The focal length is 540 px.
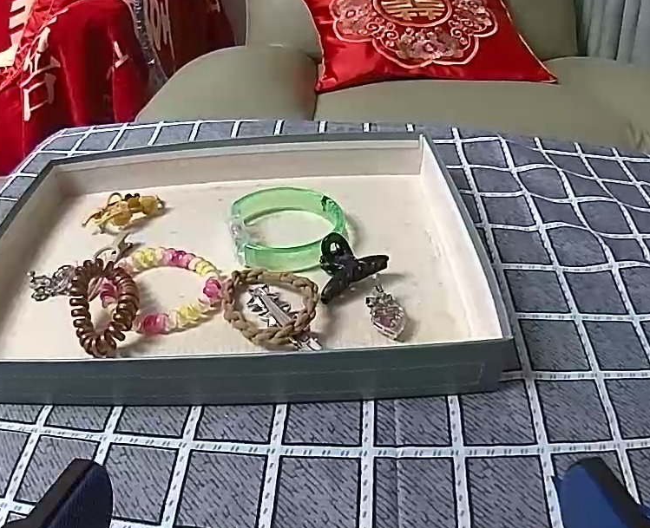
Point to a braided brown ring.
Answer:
(272,307)

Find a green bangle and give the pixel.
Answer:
(286, 224)

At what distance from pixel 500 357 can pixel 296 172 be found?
0.732ft

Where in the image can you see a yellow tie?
[124,211]

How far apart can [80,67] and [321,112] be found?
42.6cm

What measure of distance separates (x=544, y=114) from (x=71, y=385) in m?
0.710

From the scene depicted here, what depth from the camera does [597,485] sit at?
0.080m

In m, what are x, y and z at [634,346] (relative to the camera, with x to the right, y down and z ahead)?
(0.169, 0.042, 0.254)

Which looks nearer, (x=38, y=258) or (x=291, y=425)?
(x=291, y=425)

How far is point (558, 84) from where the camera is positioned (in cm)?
81.6

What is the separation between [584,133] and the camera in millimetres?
680

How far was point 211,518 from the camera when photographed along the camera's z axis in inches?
7.45

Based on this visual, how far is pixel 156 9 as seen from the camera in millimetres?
1048

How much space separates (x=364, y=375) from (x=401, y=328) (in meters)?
0.048

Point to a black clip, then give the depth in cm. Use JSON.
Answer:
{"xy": [350, 265], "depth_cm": 28.1}

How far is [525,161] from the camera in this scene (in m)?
0.409

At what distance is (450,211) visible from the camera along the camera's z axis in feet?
1.040

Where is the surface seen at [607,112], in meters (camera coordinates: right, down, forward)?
(0.444, -0.251, 0.742)

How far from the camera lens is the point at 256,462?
210mm

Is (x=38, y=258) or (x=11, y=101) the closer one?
(x=38, y=258)

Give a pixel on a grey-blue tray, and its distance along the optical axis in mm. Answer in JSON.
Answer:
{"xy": [211, 382], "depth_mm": 222}

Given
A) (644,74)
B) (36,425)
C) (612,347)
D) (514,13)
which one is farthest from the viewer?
(514,13)

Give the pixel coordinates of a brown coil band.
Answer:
(102,307)
